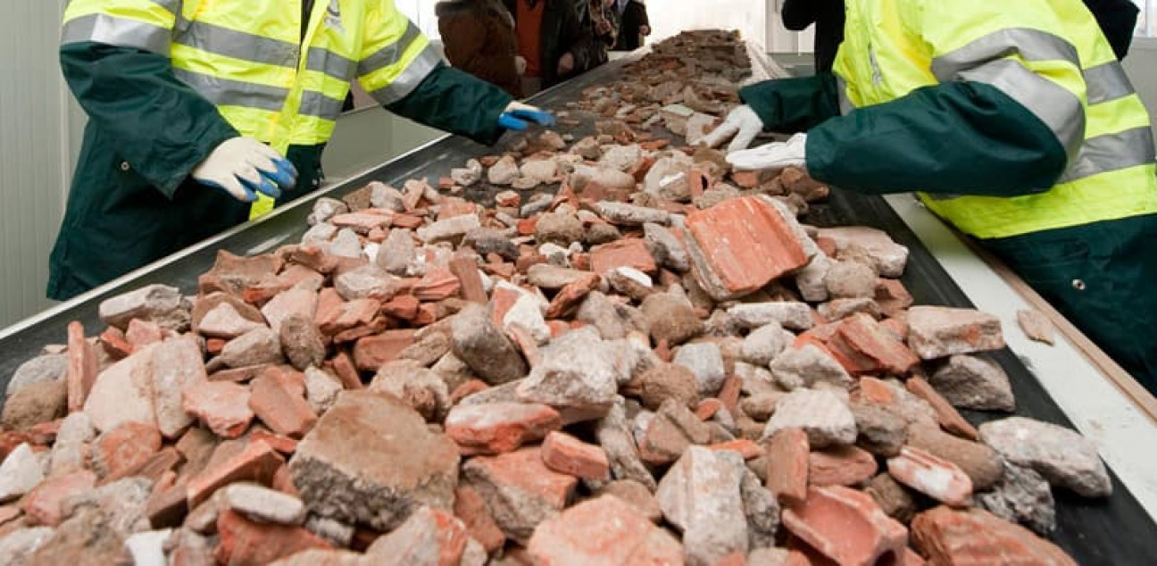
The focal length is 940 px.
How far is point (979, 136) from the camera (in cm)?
114.5
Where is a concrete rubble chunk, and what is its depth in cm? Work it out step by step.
Location: (374, 461)
Endpoints: (292, 459), (457, 468)
Size in pixels = sqrt((457 - 292)**2 + (468 - 459)**2) = 165 px
Real size ~ 12.7 cm
Distance from the camera = focal length * real size / size in pixels = 940 * 12.7 / 165 = 72.4 cm
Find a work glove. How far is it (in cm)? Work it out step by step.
Location: (246, 169)
Endpoints: (196, 166), (296, 175)
Size in pixels = sqrt((296 - 196)**2 + (175 - 166)**2) = 100 px
Real size ~ 14.3 cm
Distance from the camera = focal length * real size / size in pixels = 940 * 14.3 / 100 = 134.4 cm
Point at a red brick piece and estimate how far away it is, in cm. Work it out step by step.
Location: (745, 243)
Endpoints: (687, 220), (803, 265)
Size in pixels = sqrt((803 - 687)**2 + (265 - 220)**2) = 124 px
Real size ~ 14.7 cm
Distance from the camera = focal length * real size / size in pixels = 940 * 14.7 / 124 = 111.4 cm
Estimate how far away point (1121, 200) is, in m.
1.236
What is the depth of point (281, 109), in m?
1.564
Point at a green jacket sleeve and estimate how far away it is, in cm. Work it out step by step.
Location: (938, 146)
Endpoints: (806, 148), (1061, 146)
Size in pixels = sqrt((1061 - 806)**2 + (148 - 146)**2) = 255 px
Real size ~ 31.8 cm
Distance from the camera = focal length * real size / size in pixels = 940 * 31.8 / 255 = 117.2 cm
